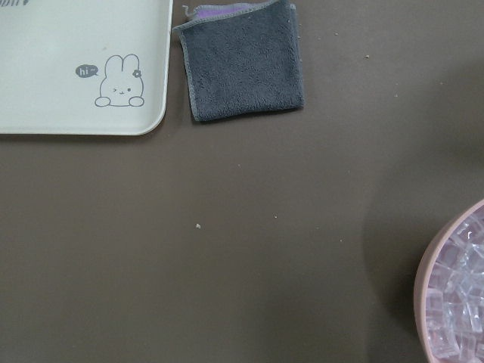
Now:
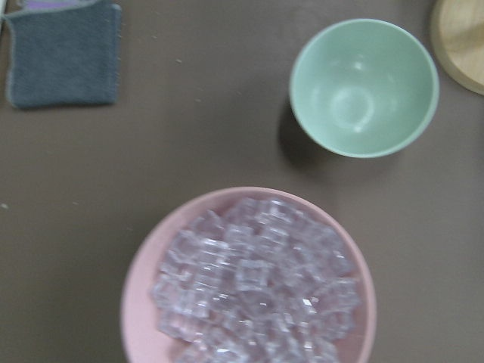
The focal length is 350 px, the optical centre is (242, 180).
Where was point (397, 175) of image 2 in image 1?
out of view
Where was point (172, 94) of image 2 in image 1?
[365, 91]
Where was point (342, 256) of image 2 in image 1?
out of view
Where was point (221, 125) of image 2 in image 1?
[426, 118]
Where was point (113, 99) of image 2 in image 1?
[303, 102]
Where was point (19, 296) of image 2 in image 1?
[224, 321]
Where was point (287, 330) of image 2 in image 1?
out of view
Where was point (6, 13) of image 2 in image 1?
[174, 26]
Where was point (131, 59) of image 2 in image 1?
[314, 59]
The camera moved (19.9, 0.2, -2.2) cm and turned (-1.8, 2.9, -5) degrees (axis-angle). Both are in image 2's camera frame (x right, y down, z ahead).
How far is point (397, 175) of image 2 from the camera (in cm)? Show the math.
Same point in image 1: out of view, so can't triangulate
Depth by eye ≈ 37.4 cm
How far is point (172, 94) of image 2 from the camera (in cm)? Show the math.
Same point in image 1: (365, 91)
Lens distortion: small
Corrected for the turn = (365, 91) rotated by (1.8, -2.9, 5) degrees = (354, 91)
Parallax in x = 354 - 172 = 182 px
Pixels from centre = 354 - 242 = 112 px
Depth = (focal length * move right - pixels from centre * move ahead) / parallax = (350 * 19.9 - 112 * (-2.2)) / 182 = (6965 - (-246.4)) / 182 = 7211.4 / 182 = 39.6 cm
